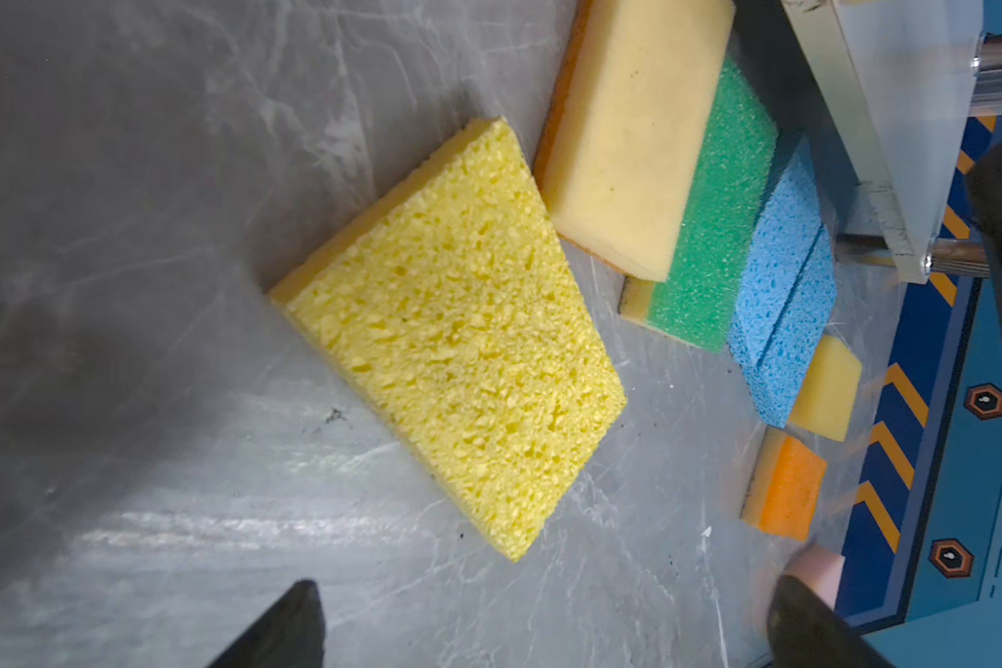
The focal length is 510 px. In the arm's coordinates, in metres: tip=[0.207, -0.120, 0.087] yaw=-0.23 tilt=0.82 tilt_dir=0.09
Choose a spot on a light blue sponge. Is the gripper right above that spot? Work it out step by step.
Light blue sponge: at (786, 293)
Going straight down, the gripper lands at: (348, 461)
Gap right in the picture: about 0.289 m
Gap up in the picture: about 0.010 m
Picture right, in the arm's axes = (cos(yaw), sin(yaw)) = (cos(-0.23), sin(-0.23)) = (0.974, -0.228)
Picture up, in the arm's axes = (-sin(yaw), cos(yaw)) = (0.228, 0.974)
Move = gap right * picture right + gap up * picture up = 0.289 * (0.974, -0.228) + 0.010 * (0.228, 0.974) = (0.284, -0.056) m
Goal = tip + move = (0.207, -0.120) + (0.284, -0.056) = (0.491, -0.176) m
Distance to move = sqrt(0.284^2 + (-0.056)^2) = 0.289 m
Lined up (within 0.02 m)? 0.289 >= 0.02, so no
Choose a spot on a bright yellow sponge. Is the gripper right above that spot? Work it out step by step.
Bright yellow sponge: at (438, 299)
Going straight down, the gripper lands at: (348, 461)
Gap right in the picture: about 0.022 m
Gap up in the picture: about 0.044 m
Picture right, in the arm's axes = (cos(yaw), sin(yaw)) = (cos(-0.23), sin(-0.23)) = (0.974, -0.228)
Picture up, in the arm's axes = (-sin(yaw), cos(yaw)) = (0.228, 0.974)
Move = gap right * picture right + gap up * picture up = 0.022 * (0.974, -0.228) + 0.044 * (0.228, 0.974) = (0.031, 0.038) m
Goal = tip + move = (0.207, -0.120) + (0.031, 0.038) = (0.238, -0.082) m
Distance to move = sqrt(0.031^2 + 0.038^2) = 0.049 m
Lined up (within 0.02 m)? 0.049 >= 0.02, so no
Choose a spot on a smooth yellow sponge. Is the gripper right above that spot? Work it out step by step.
Smooth yellow sponge: at (832, 380)
Going straight down, the gripper lands at: (348, 461)
Gap right in the picture: about 0.383 m
Gap up in the picture: about -0.069 m, ignoring height (the point only appears above the landing spot because of the viewpoint)
Picture right, in the arm's axes = (cos(yaw), sin(yaw)) = (cos(-0.23), sin(-0.23)) = (0.974, -0.228)
Picture up, in the arm's axes = (-sin(yaw), cos(yaw)) = (0.228, 0.974)
Move = gap right * picture right + gap up * picture up = 0.383 * (0.974, -0.228) + (-0.069) * (0.228, 0.974) = (0.357, -0.155) m
Goal = tip + move = (0.207, -0.120) + (0.357, -0.155) = (0.564, -0.275) m
Distance to move = sqrt(0.357^2 + (-0.155)^2) = 0.389 m
Lined up (within 0.02 m)? 0.389 >= 0.02, so no
